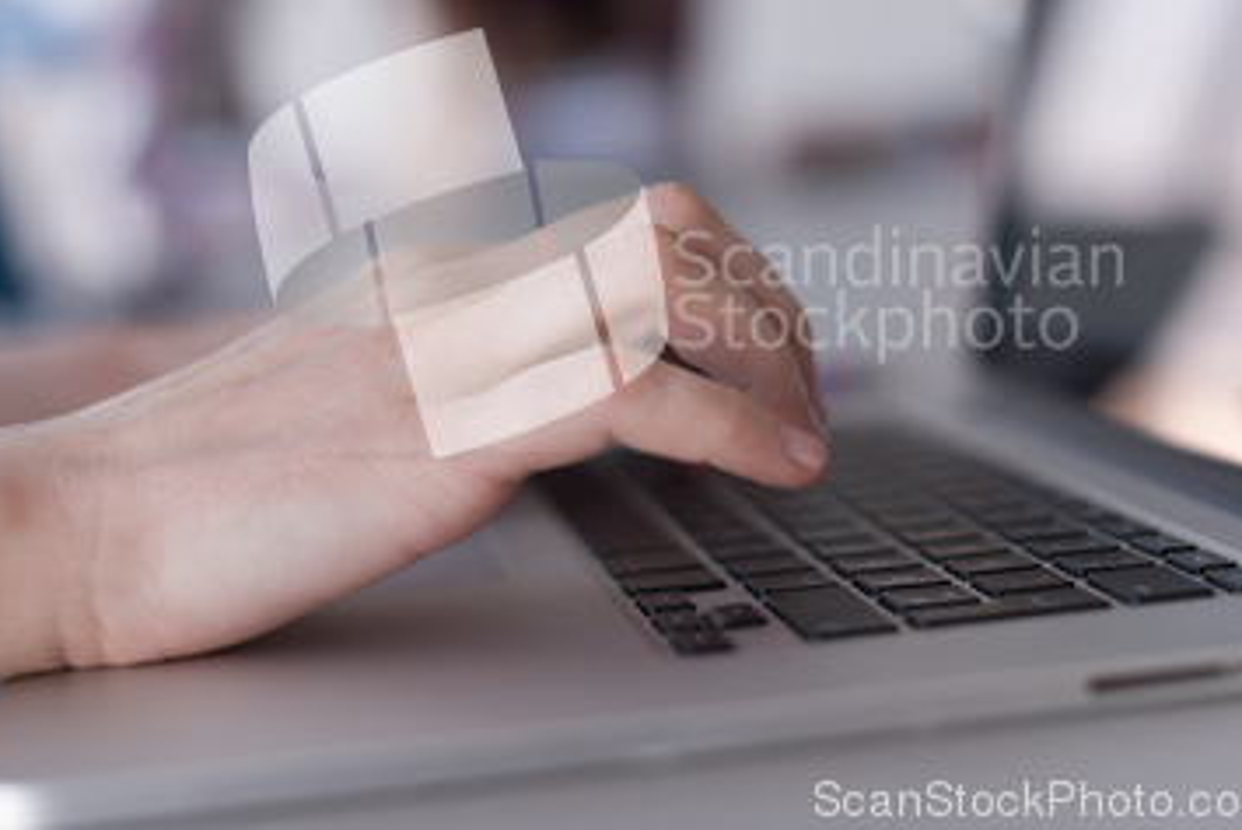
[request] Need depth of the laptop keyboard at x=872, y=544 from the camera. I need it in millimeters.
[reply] approximately 395 millimeters
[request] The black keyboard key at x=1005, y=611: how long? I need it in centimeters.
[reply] approximately 3.3 centimeters
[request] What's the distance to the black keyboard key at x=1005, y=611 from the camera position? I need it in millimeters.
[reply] approximately 345 millimeters
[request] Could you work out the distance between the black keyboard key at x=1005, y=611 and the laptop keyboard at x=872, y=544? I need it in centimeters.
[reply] approximately 5.3 centimeters
